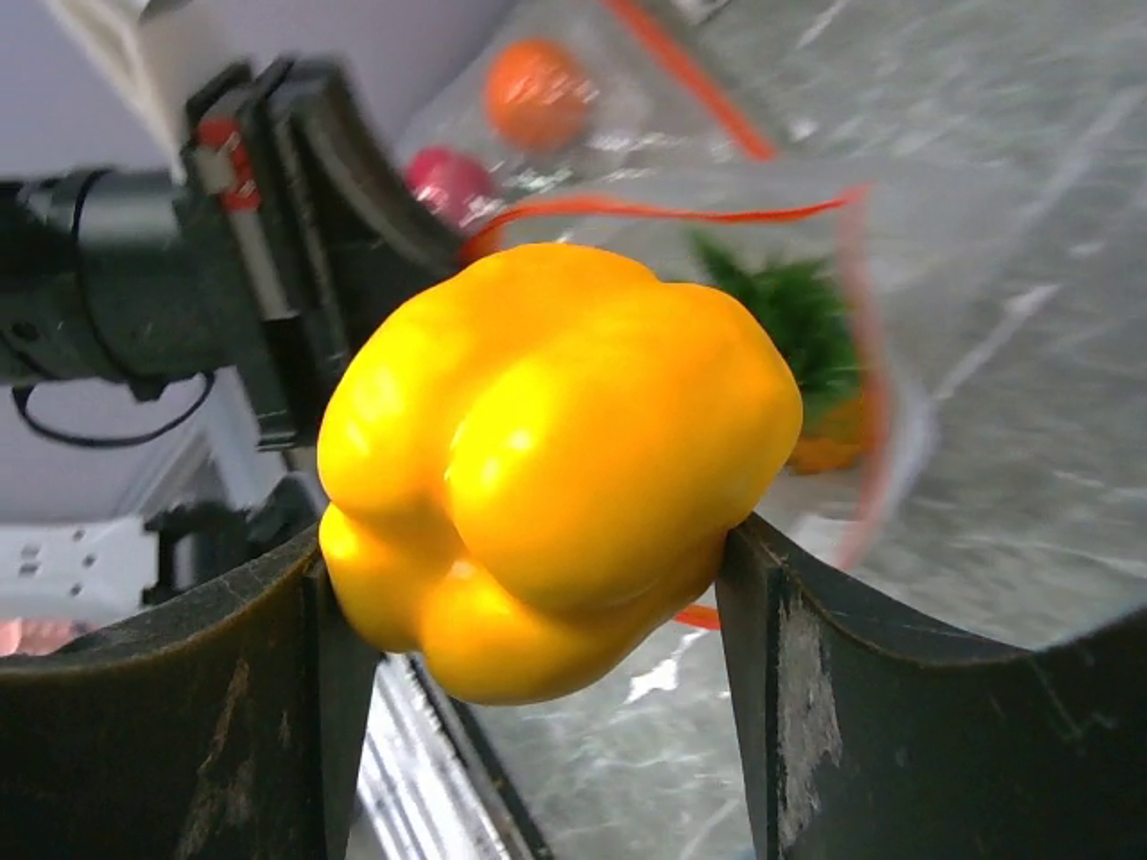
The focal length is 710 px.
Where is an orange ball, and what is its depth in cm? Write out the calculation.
Pixel: (540, 90)
Edge pixels: (486, 85), (589, 106)
Size in pixels = sqrt((589 - 486)**2 + (106 - 85)**2) = 105 px
Physical size ~ 7.7 cm
Depth = focal length * physical size / size in pixels = 710 * 7.7 / 105 = 52.1 cm
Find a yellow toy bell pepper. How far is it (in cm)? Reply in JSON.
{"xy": [547, 439], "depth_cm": 9.0}
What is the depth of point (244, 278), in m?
0.165
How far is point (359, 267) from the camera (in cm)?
18.3
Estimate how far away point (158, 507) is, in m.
0.752
